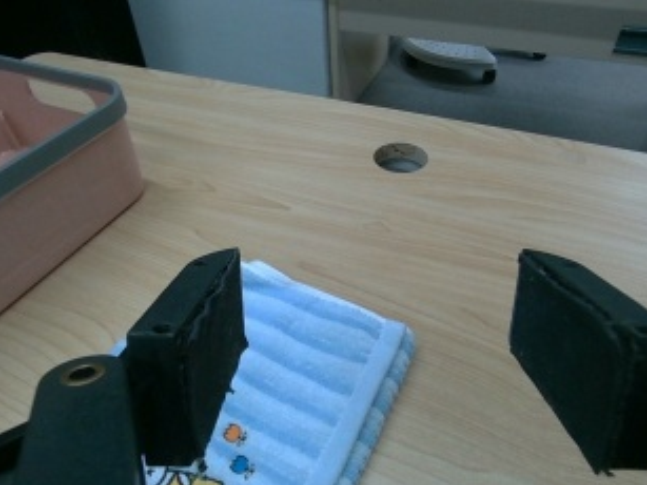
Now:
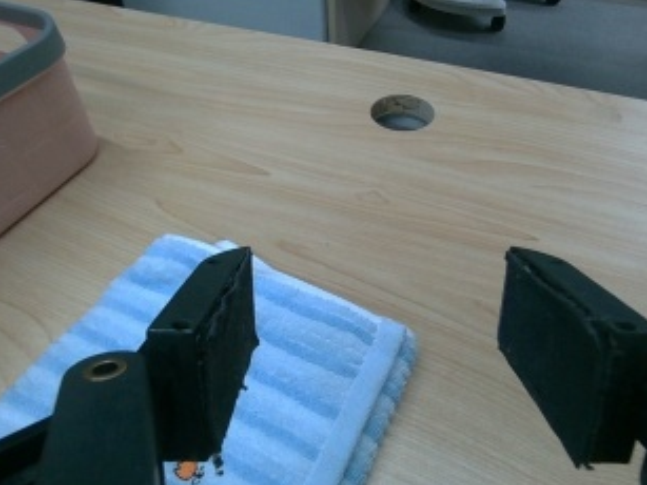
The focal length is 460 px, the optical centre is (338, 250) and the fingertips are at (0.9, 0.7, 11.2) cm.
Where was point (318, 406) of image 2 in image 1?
[337, 386]
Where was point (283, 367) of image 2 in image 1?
[307, 358]
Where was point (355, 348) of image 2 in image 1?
[365, 341]
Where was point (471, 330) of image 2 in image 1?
[459, 331]
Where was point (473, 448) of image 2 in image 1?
[462, 421]
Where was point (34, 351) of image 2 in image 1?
[100, 348]
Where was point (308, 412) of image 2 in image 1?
[328, 391]
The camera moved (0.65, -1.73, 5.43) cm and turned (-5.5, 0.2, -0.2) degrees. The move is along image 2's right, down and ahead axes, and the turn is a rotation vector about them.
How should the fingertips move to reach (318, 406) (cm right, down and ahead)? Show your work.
Same point in image 1: (337, 386)
Lens distortion: small
Corrected for the turn = (337, 386) rotated by (5.5, -0.2, 0.2) degrees = (335, 339)
Shift in y = 339 - 406 = -67 px
Pixels from centre = 339 - 250 = 89 px
Depth = (focal length * move down - pixels from centre * move ahead) / shift = (460 * (-1.73) - 89 * 5.43) / (-67) = (-795.8 - 483.27) / (-67) = -1279.07 / (-67) = 19.1 cm
Right of the camera = (x - centre x) * depth / focal length = (318 - 338) * 19.1 / 460 = -0.8 cm
Down from the camera = (y - centre y) * depth / focal length = (406 - 250) * 19.1 / 460 = 6.5 cm
From the fingertips = (right, down, depth) - fingertips = (-0.8, 6.5, 19.1) - (0.9, 0.7, 11.2) = (-1.7, 5.8, 7.9) cm
Between the fingers? no
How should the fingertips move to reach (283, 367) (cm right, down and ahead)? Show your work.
Same point in image 1: (307, 358)
Lens distortion: small
Corrected for the turn = (307, 358) rotated by (5.5, -0.2, 0.2) degrees = (306, 312)
Shift in y = 312 - 367 = -55 px
Pixels from centre = 312 - 250 = 62 px
Depth = (focal length * move down - pixels from centre * move ahead) / shift = (460 * (-1.73) - 62 * 5.43) / (-55) = (-795.8 - 336.66) / (-55) = -1132.46 / (-55) = 20.6 cm
Right of the camera = (x - centre x) * depth / focal length = (283 - 338) * 20.6 / 460 = -2.5 cm
Down from the camera = (y - centre y) * depth / focal length = (367 - 250) * 20.6 / 460 = 5.2 cm
From the fingertips = (right, down, depth) - fingertips = (-2.5, 5.2, 20.6) - (0.9, 0.7, 11.2) = (-3.4, 4.5, 9.4) cm
Between the fingers? no
